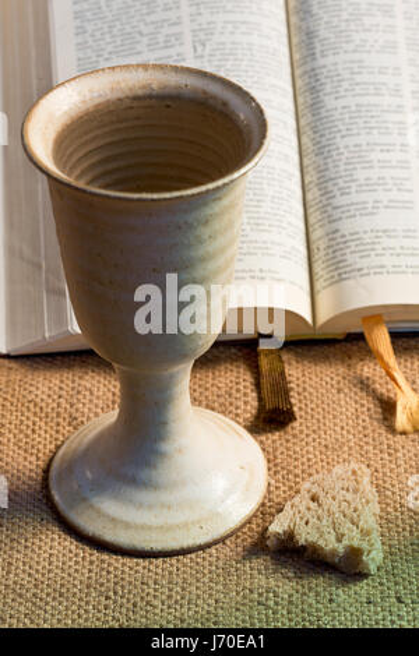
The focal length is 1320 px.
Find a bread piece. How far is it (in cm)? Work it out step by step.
Pixel: (333, 521)
Endpoints: (268, 528), (377, 518)
Apparent span = √((377 − 268)² + (528 − 518)²) = 109 px
Actual span ≈ 4.3 cm
Distance from the camera = focal length × actual span ÷ apparent span = 1320 × 4.3 ÷ 109 = 52.1 cm
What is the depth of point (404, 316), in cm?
60.5
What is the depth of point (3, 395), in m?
0.59
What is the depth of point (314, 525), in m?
0.51
